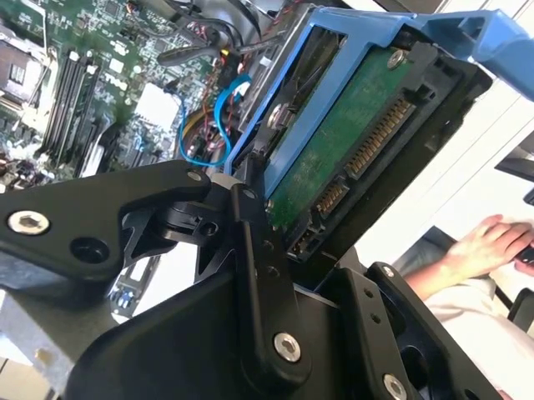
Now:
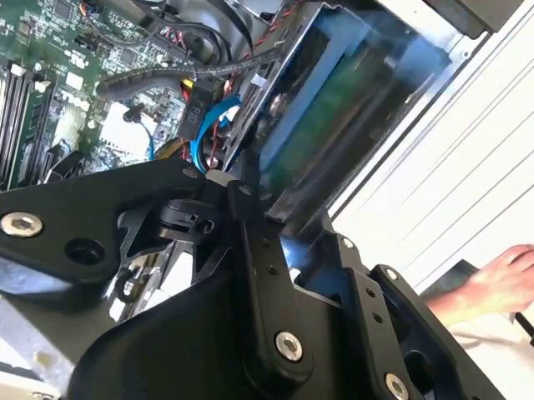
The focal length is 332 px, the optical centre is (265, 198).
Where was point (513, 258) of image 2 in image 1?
[486, 230]
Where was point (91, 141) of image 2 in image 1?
[126, 115]
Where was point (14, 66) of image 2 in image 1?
[72, 53]
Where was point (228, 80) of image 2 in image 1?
[241, 63]
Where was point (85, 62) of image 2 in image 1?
[126, 51]
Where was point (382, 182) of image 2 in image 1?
hidden
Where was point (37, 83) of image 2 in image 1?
[89, 67]
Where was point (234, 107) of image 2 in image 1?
[246, 83]
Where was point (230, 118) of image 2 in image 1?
[242, 93]
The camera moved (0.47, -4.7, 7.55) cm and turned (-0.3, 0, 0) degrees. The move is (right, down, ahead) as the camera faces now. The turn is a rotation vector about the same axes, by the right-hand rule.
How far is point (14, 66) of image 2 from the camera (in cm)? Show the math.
In image 1: (72, 53)
Lens distortion: small
Without the rotation = (72, 53) rotated by (0.3, 0, 0) degrees = (72, 51)
Shift in x = 72 - 14 = 58 px
Pixels from centre = 72 - 265 = -193 px
Depth = (focal length · move right - pixels from centre · move ahead) / shift = (332 · 0.47 - (-193) · 7.55) / 58 = (156.04 - (-1457.15)) / 58 = 1613.19 / 58 = 27.8 cm
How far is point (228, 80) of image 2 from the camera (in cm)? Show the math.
In image 1: (241, 63)
Lens distortion: small
Without the rotation = (241, 63) rotated by (0.3, 0, 0) degrees = (241, 61)
Shift in y = 61 - 80 = -19 px
Pixels from centre = 61 - 198 = -137 px
Depth = (focal length · move down - pixels from centre · move ahead) / shift = (332 · (-4.7) - (-137) · 7.55) / (-19) = (-1560.4 - (-1034.35)) / (-19) = -526.05 / (-19) = 27.7 cm
